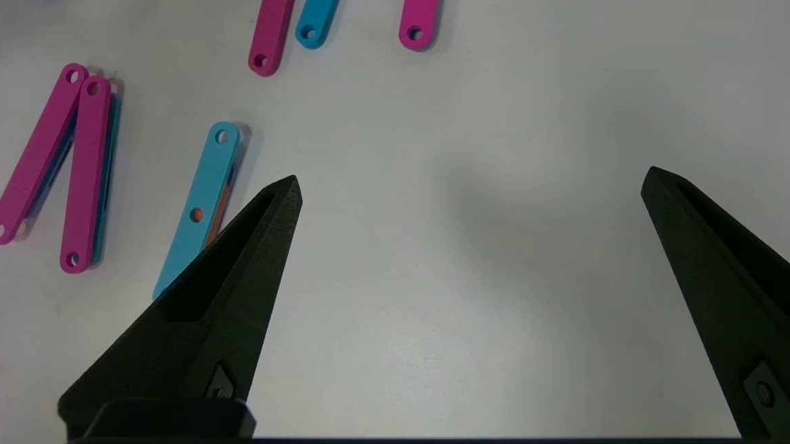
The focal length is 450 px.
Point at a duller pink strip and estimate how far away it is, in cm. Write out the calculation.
Position in the image: (93, 118)
Edge pixels: (74, 273), (98, 77)
Size in the image = √((98 - 74)² + (273 - 77)²) = 197 px
True size ≈ 12.8 cm
Depth = focal length × true size / size in the image = 450 × 12.8 / 197 = 29.2 cm
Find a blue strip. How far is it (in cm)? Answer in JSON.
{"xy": [214, 173], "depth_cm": 26.9}
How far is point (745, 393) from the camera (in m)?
0.081
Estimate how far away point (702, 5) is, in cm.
25.0
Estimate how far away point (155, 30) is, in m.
0.304
